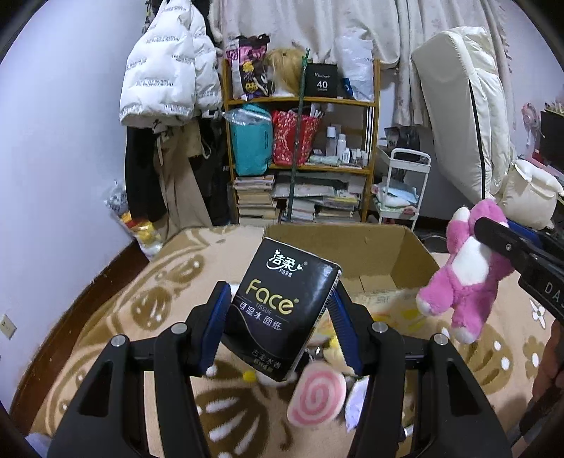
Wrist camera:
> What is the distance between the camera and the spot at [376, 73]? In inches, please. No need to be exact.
27 inches
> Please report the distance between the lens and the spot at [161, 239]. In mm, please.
1017 millimetres
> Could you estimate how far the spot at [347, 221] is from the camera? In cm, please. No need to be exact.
110 centimetres
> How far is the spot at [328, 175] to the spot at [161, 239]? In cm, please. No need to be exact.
91 centimetres
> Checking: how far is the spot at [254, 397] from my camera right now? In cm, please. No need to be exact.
21 centimetres
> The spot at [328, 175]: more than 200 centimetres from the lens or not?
no
